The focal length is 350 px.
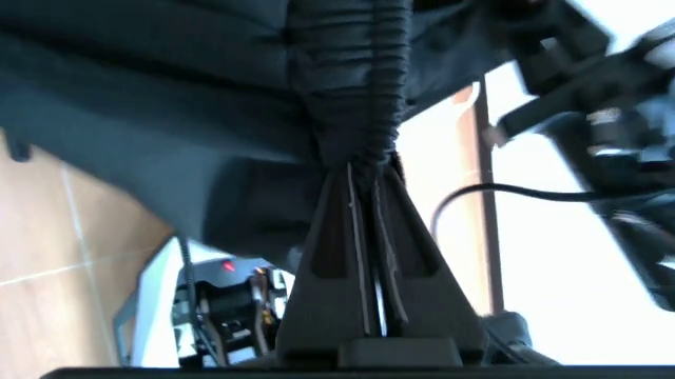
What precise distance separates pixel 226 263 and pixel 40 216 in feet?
2.12

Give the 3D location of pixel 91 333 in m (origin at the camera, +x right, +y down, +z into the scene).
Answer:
(-0.802, 0.486, 1.122)

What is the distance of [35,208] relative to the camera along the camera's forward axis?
109.5 cm

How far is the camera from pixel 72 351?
1087mm

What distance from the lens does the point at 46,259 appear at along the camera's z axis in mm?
1099

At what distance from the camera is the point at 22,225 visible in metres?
1.07

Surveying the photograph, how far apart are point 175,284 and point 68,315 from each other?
0.43m

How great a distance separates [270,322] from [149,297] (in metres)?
0.35

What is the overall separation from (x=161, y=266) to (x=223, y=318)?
23.4 centimetres

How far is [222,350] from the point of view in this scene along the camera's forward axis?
3.148 feet

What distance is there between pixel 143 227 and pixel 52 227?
26.6 cm

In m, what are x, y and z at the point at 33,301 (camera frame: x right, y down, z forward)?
(-0.940, 0.362, 1.063)

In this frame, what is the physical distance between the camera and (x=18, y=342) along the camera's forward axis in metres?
1.03

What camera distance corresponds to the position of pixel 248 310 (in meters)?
1.06

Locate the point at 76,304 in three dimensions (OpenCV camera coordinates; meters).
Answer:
(-0.844, 0.389, 1.113)

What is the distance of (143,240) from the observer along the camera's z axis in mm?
1249

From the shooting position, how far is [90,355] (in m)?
1.11

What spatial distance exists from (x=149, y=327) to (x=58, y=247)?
0.48m
